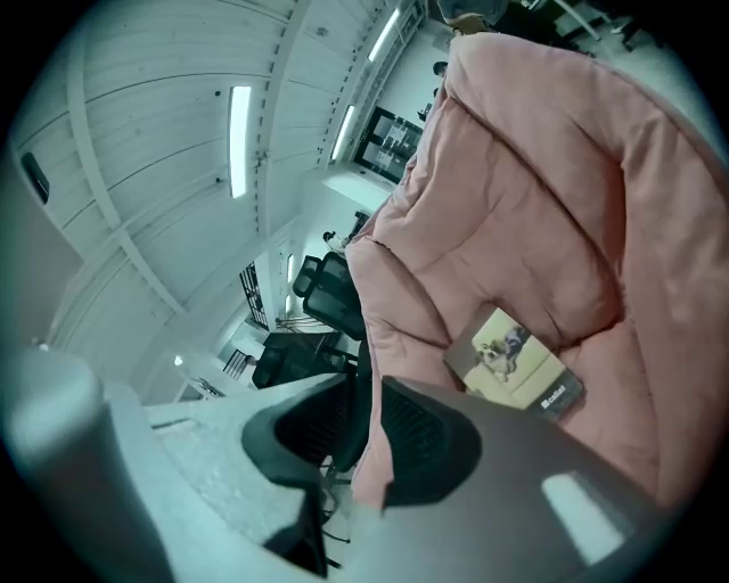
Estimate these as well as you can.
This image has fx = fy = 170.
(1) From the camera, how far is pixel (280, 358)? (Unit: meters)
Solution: 1.21 m from the camera.
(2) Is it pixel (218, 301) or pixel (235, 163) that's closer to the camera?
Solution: Should be pixel (235, 163).
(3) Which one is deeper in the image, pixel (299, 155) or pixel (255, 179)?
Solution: It's pixel (299, 155).
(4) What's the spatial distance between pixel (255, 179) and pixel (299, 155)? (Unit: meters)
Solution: I get 1.18 m.
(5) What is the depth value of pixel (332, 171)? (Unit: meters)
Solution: Maybe 3.96 m.
